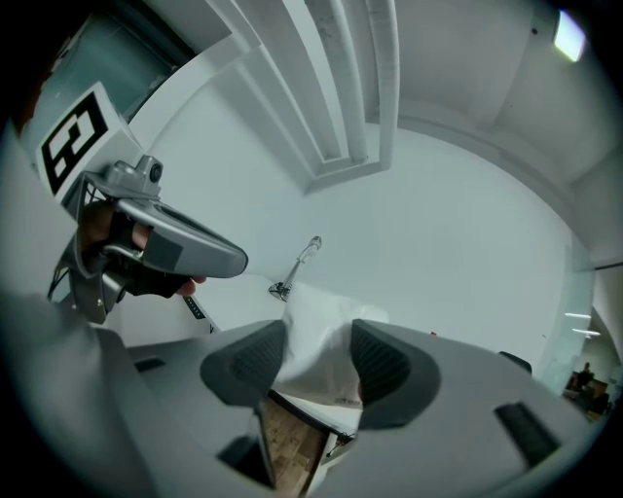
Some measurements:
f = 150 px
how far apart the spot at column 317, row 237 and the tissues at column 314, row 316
approx. 60.7 centimetres
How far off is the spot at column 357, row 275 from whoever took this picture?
approx. 86.1 centimetres
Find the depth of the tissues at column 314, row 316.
approx. 11.4 centimetres
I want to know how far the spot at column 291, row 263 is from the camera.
approx. 103.2 centimetres
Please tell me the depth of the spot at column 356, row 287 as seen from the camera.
approx. 84.7 centimetres
